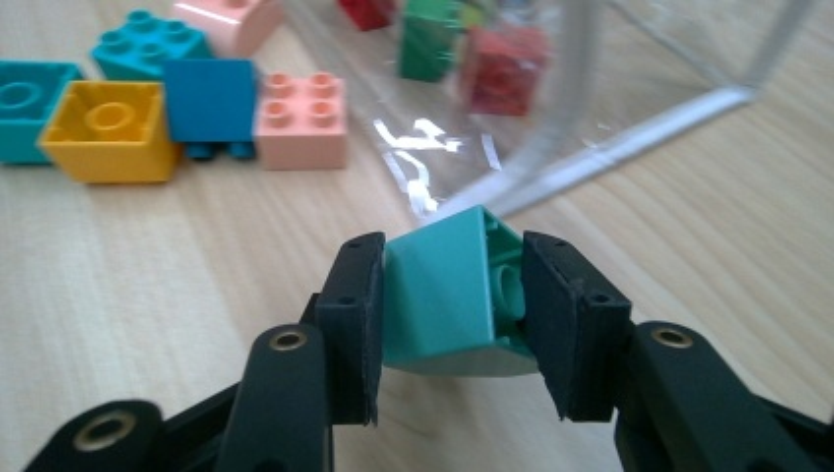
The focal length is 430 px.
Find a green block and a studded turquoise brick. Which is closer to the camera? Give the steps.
Green block: at (441, 28), depth ≈ 18.3 cm
Studded turquoise brick: at (32, 81), depth ≈ 15.5 cm
Compare the depths: 15.5 < 18.3
Closer to the camera: studded turquoise brick
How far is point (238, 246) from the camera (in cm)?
14.7
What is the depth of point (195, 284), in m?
0.138
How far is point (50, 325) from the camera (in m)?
0.127
